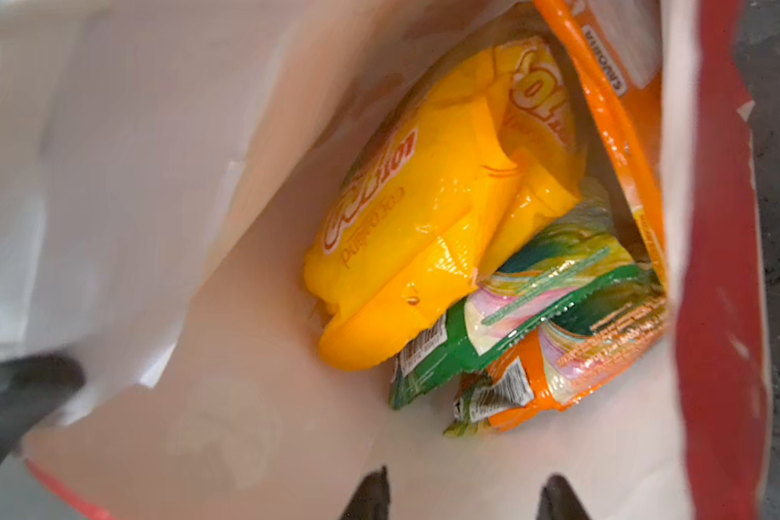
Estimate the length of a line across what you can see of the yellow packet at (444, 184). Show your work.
Actual size ≈ 12.5 cm
Edge pixels: (314, 294), (565, 83)
Size in pixels = √((565 − 314)² + (294 − 83)²) = 328 px
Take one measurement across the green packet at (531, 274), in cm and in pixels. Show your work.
Actual size ≈ 10.9 cm
Edge pixels: (396, 356), (613, 226)
Size in pixels = √((613 − 396)² + (356 − 226)²) = 253 px
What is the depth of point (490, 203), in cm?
16.8
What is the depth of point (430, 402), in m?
0.251
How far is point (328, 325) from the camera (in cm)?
21.4
